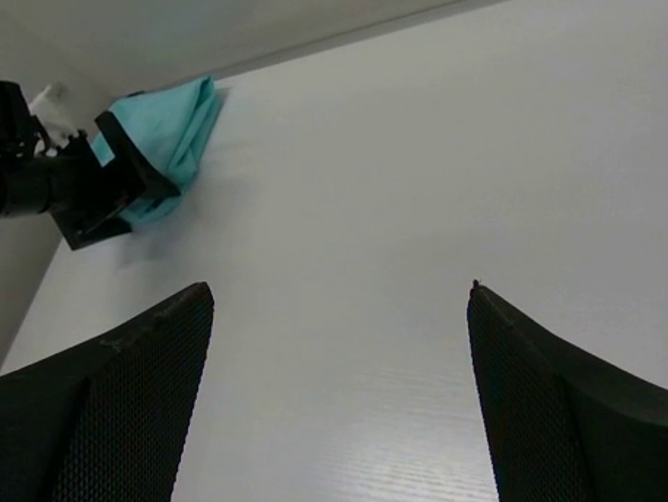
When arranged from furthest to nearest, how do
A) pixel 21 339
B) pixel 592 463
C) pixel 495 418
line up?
pixel 21 339 > pixel 495 418 > pixel 592 463

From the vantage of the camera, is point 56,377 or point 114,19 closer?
point 56,377

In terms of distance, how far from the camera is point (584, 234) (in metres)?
0.397

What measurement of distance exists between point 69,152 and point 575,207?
488 millimetres

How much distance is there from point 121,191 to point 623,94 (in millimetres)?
483

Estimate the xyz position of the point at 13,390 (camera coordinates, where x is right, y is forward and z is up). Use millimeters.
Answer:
(-46, 84, -20)

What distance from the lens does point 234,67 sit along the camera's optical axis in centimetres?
77.9

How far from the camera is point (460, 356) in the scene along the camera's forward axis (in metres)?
0.407

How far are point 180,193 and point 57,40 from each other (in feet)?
1.196

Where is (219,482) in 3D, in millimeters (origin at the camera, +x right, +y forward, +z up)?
(-92, 473, -186)

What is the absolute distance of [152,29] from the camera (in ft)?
2.505

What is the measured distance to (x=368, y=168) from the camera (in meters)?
0.542

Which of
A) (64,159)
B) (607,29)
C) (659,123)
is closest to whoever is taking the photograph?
(659,123)

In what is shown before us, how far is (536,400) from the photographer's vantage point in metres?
0.092

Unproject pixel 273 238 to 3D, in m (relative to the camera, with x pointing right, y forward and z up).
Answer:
(-0.059, 0.568, 0.013)

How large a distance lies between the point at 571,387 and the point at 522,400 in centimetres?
1.8

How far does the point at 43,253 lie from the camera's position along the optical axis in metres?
0.846

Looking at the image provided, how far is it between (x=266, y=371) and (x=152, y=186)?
0.811ft

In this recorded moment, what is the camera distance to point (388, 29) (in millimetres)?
628

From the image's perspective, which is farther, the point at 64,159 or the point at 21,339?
the point at 21,339

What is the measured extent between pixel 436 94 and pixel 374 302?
0.701 ft

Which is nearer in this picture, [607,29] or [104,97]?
[607,29]

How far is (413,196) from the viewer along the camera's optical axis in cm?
49.7
